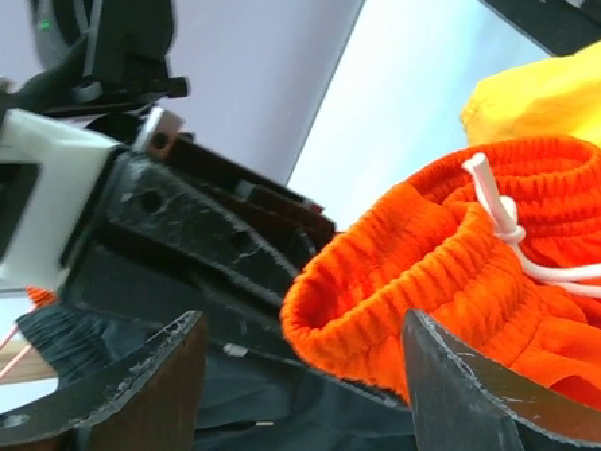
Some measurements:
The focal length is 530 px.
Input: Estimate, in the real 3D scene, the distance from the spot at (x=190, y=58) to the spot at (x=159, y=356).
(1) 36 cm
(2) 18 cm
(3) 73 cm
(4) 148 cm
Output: 3
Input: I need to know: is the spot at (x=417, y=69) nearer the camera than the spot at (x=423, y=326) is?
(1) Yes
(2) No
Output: 2
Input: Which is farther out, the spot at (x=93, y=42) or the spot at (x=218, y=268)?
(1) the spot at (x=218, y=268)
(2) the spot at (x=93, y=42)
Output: 2
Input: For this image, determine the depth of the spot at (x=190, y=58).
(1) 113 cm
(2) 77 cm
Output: 2
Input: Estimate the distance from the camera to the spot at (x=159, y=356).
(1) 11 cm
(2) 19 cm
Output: 1
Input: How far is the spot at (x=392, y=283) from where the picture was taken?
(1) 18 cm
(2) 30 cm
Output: 1
